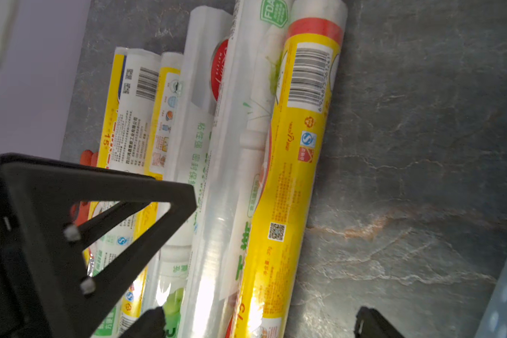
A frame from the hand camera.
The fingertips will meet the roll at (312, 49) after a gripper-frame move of 3.4 cm to the right, 8.9 cm up and 11.8 cm forward.
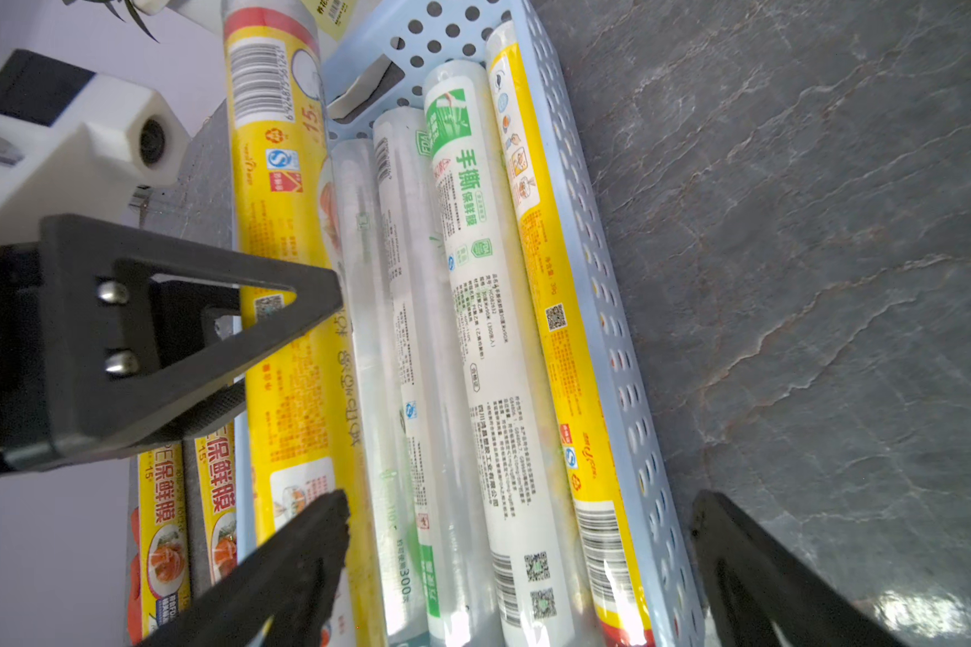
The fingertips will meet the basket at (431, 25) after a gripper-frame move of 5.0 cm to the left, 12.9 cm up and 19.4 cm forward.
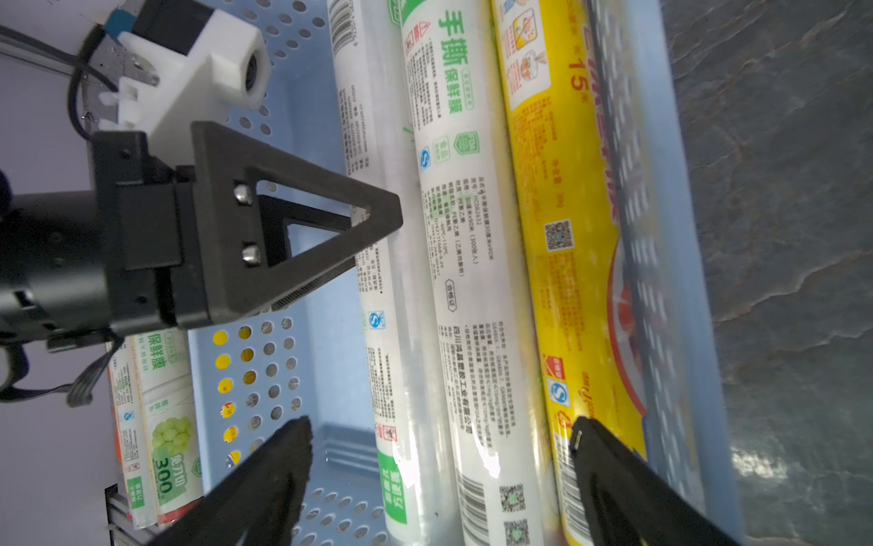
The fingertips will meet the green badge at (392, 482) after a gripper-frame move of 2.3 cm to the left, 7.2 cm down and 3.0 cm forward.
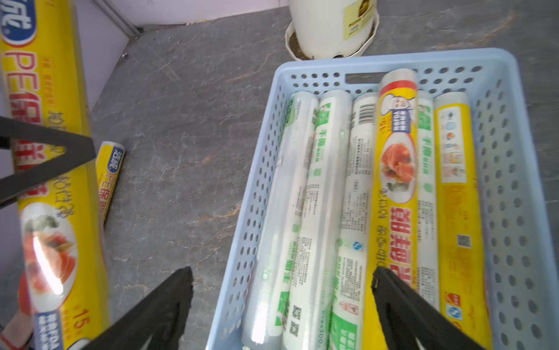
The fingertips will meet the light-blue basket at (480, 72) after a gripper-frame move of 21.8 cm to the right, 8.3 cm up and 17.6 cm forward.
